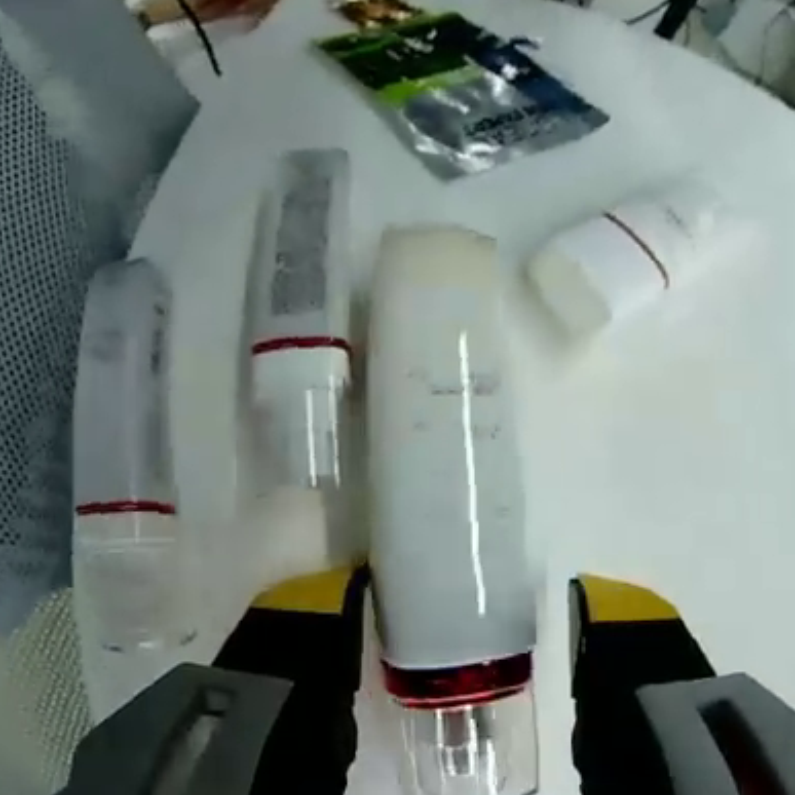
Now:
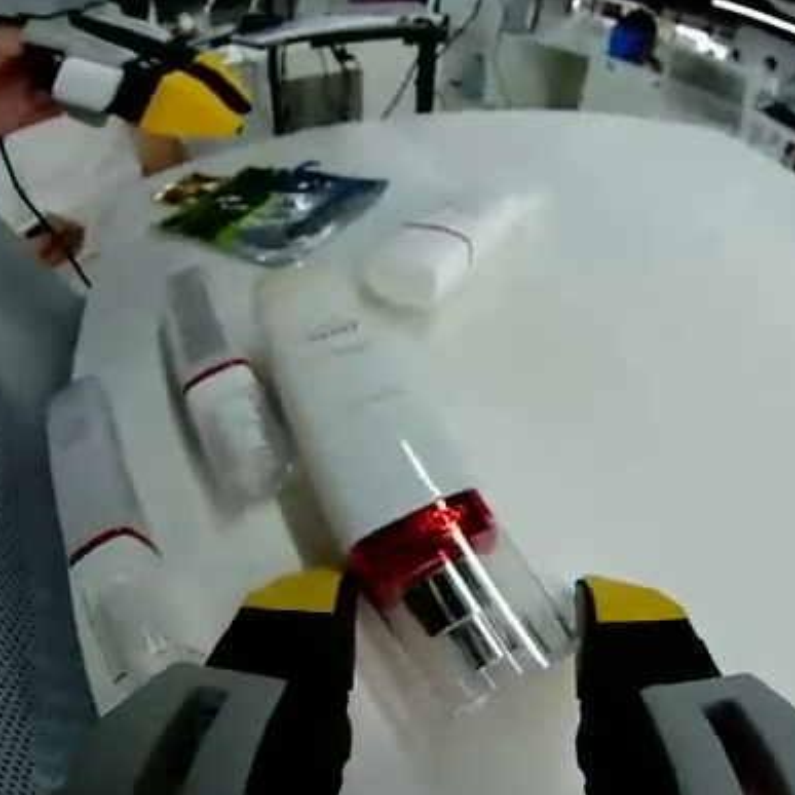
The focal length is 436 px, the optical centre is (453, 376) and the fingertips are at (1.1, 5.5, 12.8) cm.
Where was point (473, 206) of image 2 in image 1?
[688, 218]
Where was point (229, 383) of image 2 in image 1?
[311, 368]
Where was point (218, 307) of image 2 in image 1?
[336, 233]
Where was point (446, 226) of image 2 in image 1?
[648, 243]
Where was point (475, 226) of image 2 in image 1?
[680, 255]
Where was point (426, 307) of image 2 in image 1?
[584, 332]
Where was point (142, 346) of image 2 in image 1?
[237, 211]
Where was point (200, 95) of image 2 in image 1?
out of view
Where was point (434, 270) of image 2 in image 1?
[614, 302]
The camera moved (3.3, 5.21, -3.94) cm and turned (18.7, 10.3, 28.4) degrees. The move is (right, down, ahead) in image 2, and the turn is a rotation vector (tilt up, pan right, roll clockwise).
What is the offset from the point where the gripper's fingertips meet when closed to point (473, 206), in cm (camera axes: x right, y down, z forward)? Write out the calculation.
Match in image 1: (688, 218)
Lens distortion: too large to triangulate
Estimated depth ~ 23.4 cm
Right of the camera ~ 1.1 cm
Down from the camera ~ -9.6 cm
Offset = (right, down, depth) - fingertips = (1.1, -9.6, 23.4) - (1.1, 5.5, 12.8) = (0.0, -15.1, 10.6) cm
Would closing now pinch that exact spot? no
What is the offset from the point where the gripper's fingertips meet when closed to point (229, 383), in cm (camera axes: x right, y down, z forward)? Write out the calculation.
Match in image 1: (311, 368)
Lens distortion: large, but it has little effect on this depth
Without the rotation = (311, 368) rotated by (-18.7, -10.3, -28.4) degrees = (259, 618)
Parallax in y = 618 - 383 = 235 px
Pixels from centre = 618 - 376 = 242 px
Depth = (focal length * move down - pixels from centre * move ahead) / parallax = (436 * 5.21 - 242 * (-3.94)) / 235 = (2271.56 - (-953.48)) / 235 = 3225.04 / 235 = 13.7 cm
Right of the camera ~ -7.8 cm
Down from the camera ~ 0.2 cm
Offset = (right, down, depth) - fingertips = (-7.8, 0.2, 13.7) - (1.1, 5.5, 12.8) = (-8.9, -5.3, 0.9) cm
Would closing now pinch that exact spot? no
